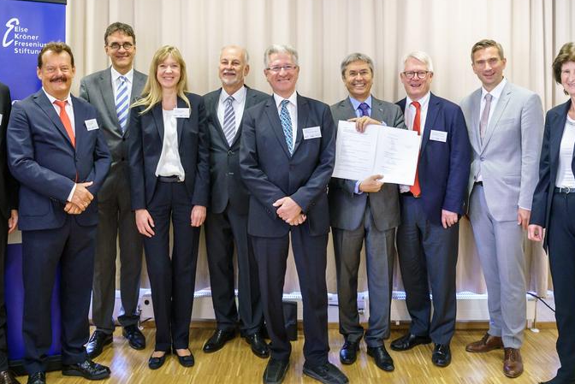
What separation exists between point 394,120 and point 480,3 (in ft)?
4.42

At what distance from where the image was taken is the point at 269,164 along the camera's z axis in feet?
8.81

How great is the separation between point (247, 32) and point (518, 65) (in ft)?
6.93

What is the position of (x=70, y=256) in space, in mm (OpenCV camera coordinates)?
(-1283, 385, 2747)

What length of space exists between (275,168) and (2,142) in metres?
1.57

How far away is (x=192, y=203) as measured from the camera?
9.64 ft

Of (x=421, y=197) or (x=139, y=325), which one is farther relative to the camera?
(x=139, y=325)

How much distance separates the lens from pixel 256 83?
3724mm

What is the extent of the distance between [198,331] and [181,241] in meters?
1.06

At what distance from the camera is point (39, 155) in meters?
2.62

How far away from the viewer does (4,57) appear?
2814mm

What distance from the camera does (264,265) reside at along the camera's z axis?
2.73m

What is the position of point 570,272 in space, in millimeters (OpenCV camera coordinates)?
(1500, 427, 2581)

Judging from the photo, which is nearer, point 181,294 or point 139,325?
point 181,294

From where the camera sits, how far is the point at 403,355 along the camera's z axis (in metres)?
3.23

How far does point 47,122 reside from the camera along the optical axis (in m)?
2.60

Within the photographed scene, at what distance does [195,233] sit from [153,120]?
0.75m

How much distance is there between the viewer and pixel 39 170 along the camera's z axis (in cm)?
250

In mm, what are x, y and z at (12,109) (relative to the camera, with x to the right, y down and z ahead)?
(-1547, -462, 2592)

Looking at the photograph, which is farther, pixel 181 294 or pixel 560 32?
pixel 560 32

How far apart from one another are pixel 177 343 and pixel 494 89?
8.69 ft
